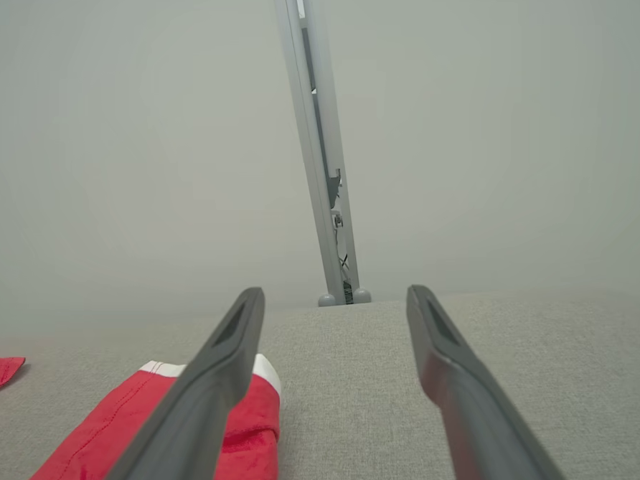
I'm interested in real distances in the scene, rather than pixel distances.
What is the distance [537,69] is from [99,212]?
2.821 feet

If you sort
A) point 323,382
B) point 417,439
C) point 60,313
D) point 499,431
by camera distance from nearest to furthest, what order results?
point 499,431, point 417,439, point 323,382, point 60,313

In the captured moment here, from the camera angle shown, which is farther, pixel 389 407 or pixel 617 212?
pixel 617 212

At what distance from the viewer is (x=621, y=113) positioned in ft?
1.864

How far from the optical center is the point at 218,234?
0.734 metres

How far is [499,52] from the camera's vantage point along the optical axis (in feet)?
1.851

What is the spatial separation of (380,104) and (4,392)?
654 millimetres

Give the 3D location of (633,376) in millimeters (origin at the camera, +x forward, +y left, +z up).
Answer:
(271, -251, -110)

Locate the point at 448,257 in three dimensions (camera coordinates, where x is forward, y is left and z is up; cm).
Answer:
(71.0, -26.0, -3.7)

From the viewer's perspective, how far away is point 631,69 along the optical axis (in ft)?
1.783

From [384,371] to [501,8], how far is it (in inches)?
22.95

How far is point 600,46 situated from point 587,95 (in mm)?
76

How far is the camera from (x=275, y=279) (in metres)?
0.761

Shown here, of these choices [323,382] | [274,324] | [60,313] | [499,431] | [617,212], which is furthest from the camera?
[60,313]

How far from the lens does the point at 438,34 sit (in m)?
0.568

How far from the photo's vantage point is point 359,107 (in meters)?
0.629

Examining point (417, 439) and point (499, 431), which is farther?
point (417, 439)

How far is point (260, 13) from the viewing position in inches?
23.22

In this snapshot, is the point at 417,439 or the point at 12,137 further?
the point at 12,137

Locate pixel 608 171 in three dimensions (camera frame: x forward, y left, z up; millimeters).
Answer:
(605, -514, 123)

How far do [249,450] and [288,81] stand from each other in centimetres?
57.5

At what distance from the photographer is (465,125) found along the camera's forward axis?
613 millimetres
